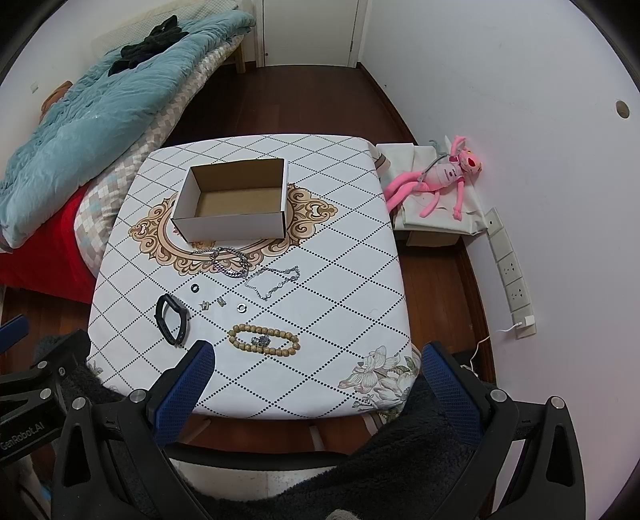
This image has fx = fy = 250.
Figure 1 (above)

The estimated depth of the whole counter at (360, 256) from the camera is 39 centimetres.
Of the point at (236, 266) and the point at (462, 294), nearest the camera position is the point at (236, 266).
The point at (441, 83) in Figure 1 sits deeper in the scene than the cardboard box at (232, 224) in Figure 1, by 40 centimetres.
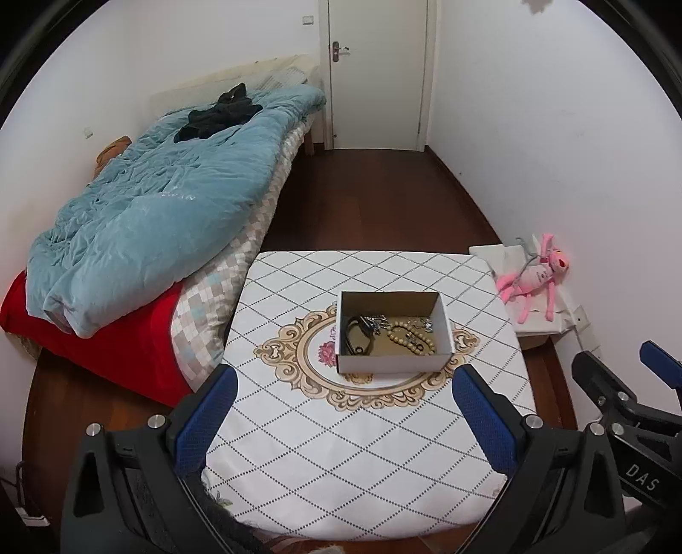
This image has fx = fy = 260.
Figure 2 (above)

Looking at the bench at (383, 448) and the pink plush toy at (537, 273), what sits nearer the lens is the bench.
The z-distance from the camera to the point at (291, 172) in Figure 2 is 183 centimetres.
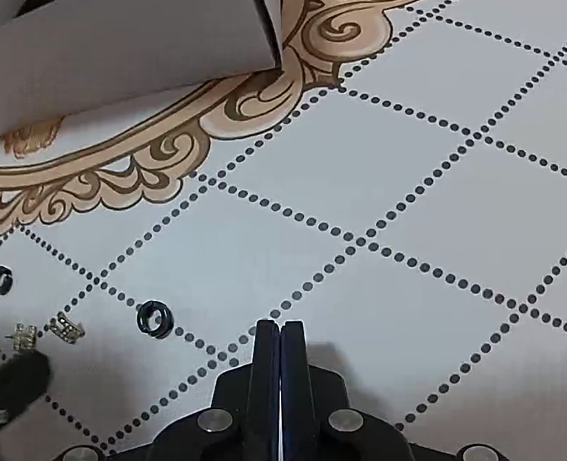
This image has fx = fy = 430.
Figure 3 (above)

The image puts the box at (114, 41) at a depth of 15 centimetres.
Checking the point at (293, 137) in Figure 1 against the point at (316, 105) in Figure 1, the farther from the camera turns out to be the point at (316, 105) in Figure 1.
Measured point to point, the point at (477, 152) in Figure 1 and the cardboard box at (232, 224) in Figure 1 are 86 centimetres apart.
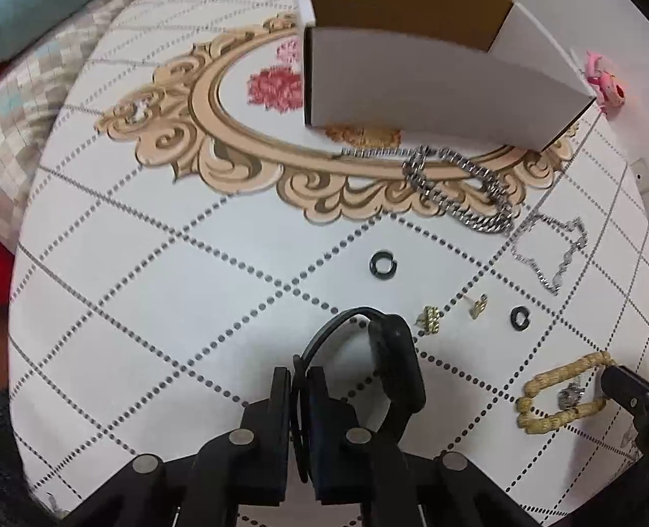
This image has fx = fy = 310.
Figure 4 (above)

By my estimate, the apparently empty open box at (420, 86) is 14 centimetres from the camera.
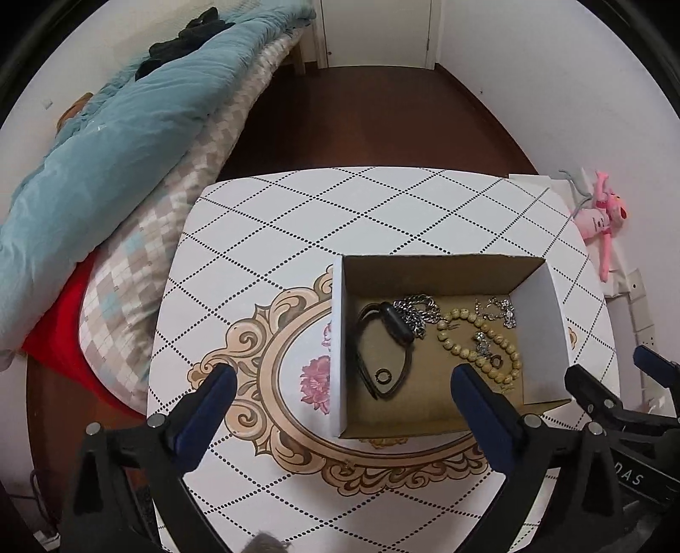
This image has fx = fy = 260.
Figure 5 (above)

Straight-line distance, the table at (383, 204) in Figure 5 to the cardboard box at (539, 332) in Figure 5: 21 centimetres.
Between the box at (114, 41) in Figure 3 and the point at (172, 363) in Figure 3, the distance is 13 centimetres.
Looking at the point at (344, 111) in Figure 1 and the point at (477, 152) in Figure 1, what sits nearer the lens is the point at (477, 152) in Figure 1.
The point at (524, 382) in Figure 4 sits 14 centimetres from the camera.
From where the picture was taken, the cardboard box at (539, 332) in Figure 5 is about 18 centimetres away.
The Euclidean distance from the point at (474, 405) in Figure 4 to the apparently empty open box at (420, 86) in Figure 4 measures 16 centimetres.
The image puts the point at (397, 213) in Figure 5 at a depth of 28 centimetres.
